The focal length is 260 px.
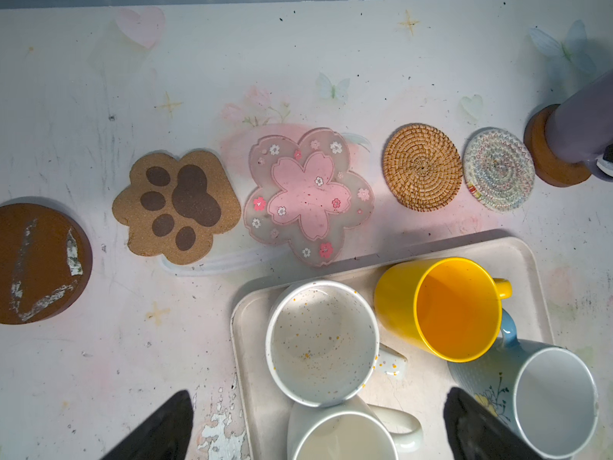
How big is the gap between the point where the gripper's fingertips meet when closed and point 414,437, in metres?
0.164

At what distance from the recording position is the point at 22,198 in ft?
0.908

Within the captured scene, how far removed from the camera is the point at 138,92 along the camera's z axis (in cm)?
30.5

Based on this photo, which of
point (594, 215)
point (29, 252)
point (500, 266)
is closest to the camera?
point (29, 252)

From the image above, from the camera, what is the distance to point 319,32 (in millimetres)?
339

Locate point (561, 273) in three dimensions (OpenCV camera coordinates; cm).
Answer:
(34.7, 5.6, 33.0)

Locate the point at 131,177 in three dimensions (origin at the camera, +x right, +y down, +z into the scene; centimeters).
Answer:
(-18.6, -5.2, 28.9)

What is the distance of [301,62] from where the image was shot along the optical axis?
330 millimetres

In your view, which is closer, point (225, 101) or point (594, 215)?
point (225, 101)

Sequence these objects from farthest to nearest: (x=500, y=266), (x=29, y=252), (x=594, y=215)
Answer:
(x=594, y=215)
(x=500, y=266)
(x=29, y=252)

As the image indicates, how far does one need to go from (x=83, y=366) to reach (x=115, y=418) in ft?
0.188

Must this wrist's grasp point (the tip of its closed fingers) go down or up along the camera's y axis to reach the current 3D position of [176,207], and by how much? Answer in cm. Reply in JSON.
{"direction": "up", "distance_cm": 7.7}

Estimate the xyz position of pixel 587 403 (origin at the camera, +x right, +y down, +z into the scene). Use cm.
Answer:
(24.2, 13.9, 20.1)

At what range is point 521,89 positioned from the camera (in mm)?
361

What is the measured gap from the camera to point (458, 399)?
0.080m

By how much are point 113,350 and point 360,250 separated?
10.91 inches

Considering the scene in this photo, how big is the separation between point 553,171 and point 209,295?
0.466 meters

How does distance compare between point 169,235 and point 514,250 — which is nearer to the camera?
point 169,235

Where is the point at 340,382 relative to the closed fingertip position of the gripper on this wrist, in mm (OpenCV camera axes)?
(24, 64, 116)

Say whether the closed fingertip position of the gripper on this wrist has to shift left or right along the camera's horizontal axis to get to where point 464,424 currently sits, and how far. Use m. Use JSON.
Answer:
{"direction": "right", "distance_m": 0.045}

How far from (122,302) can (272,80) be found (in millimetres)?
285

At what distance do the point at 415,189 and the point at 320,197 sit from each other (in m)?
0.121

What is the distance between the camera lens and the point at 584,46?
384 millimetres

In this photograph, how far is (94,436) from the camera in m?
0.253

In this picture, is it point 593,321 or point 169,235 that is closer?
point 169,235

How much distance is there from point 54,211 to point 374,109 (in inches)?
14.32

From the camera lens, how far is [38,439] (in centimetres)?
24.8
